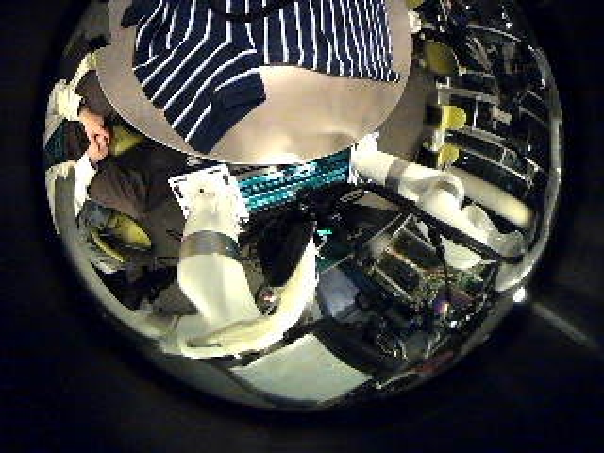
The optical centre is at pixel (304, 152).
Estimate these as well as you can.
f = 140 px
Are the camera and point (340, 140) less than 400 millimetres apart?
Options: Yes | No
Yes
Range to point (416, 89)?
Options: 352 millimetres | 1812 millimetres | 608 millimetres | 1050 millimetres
1812 millimetres
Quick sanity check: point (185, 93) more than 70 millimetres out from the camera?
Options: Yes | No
Yes
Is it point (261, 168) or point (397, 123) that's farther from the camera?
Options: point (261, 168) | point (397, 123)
point (397, 123)
